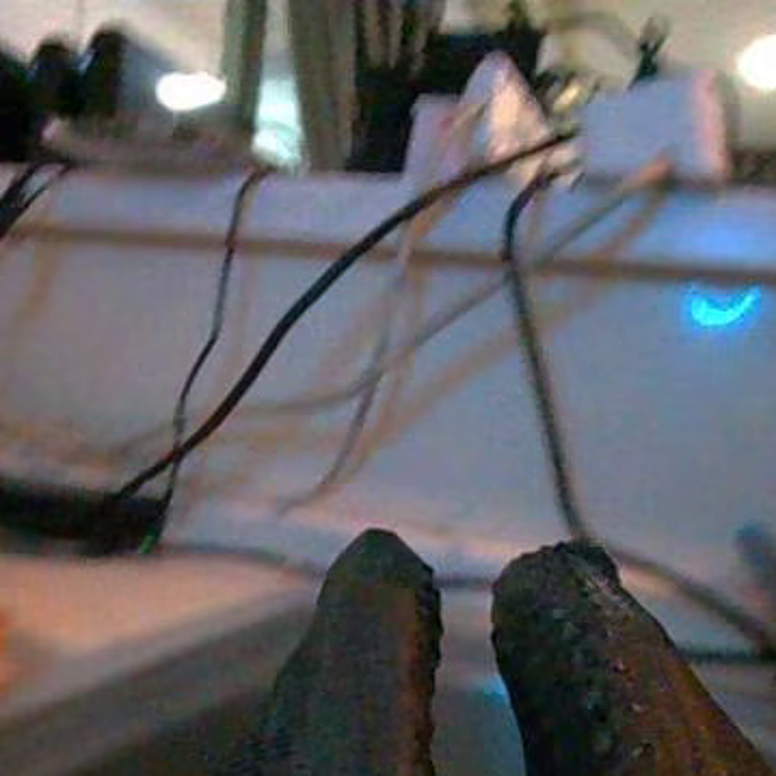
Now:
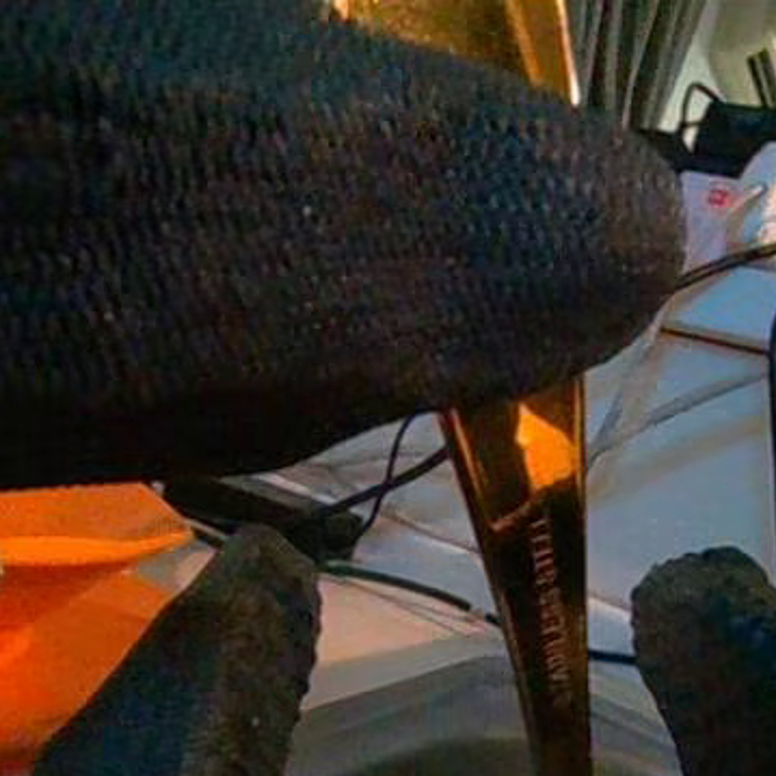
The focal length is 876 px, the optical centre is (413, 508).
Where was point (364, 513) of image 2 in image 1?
[159, 486]
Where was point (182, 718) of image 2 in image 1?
on the gripper
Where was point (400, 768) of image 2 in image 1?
[207, 723]
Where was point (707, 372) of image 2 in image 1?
[463, 288]
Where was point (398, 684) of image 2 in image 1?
[204, 644]
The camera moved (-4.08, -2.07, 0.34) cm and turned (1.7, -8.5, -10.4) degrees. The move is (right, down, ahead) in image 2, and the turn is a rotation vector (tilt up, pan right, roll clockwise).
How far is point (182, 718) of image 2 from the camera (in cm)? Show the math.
In image 1: it moves with the camera, so can't triangulate
Depth by eye ≈ 6.7 cm
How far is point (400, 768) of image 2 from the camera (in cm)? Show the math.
In image 1: (207, 723)
Lens distortion: small
Corrected for the turn = (207, 723) rotated by (-1.7, 8.5, 10.4) degrees = (302, 716)
Parallax in x = 302 - 400 = -98 px
Pixels from centre = 302 - 413 = -111 px
Depth = (focal length · move right - pixels from centre · move ahead) / parallax = (876 · (-4.08) - (-111) · 0.34) / (-98) = (-3574.08 - (-37.74)) / (-98) = -3536.34 / (-98) = 36.1 cm
